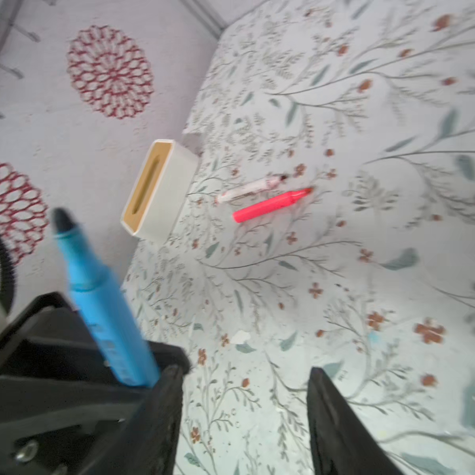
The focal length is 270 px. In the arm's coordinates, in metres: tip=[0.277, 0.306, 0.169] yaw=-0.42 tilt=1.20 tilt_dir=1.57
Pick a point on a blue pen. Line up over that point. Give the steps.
Blue pen: pixel (95, 289)
Going straight down, the gripper lands at: (399, 390)
Gap right in the picture ~ -0.018 m
Gap up in the picture ~ 0.025 m
Picture right, in the arm's axes = (cos(yaw), sin(yaw)) = (cos(-0.42), sin(-0.42)) = (0.913, -0.408)
Picture up, in the arm's axes = (-sin(yaw), cos(yaw)) = (0.408, 0.913)
Move = gap right * picture right + gap up * picture up = -0.018 * (0.913, -0.408) + 0.025 * (0.408, 0.913) = (-0.006, 0.030) m
Target = tip + move = (0.277, 0.306) + (-0.006, 0.030) = (0.271, 0.336) m
Length of the move = sqrt((-0.006)**2 + 0.030**2) = 0.031 m
Lined up to begin with (within 0.02 m)? 0.031 >= 0.02, so no
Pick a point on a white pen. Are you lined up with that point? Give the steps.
White pen: pixel (266, 183)
Going straight down, the gripper lands at: (399, 390)
Gap right in the picture ~ -0.085 m
Gap up in the picture ~ 0.214 m
Picture right, in the arm's axes = (cos(yaw), sin(yaw)) = (cos(-0.42), sin(-0.42)) = (0.913, -0.408)
Picture up, in the arm's axes = (-sin(yaw), cos(yaw)) = (0.408, 0.913)
Move = gap right * picture right + gap up * picture up = -0.085 * (0.913, -0.408) + 0.214 * (0.408, 0.913) = (0.010, 0.230) m
Target = tip + move = (0.277, 0.306) + (0.010, 0.230) = (0.287, 0.536) m
Length of the move = sqrt(0.010**2 + 0.230**2) = 0.230 m
Lined up (within 0.02 m)? 0.230 >= 0.02, so no
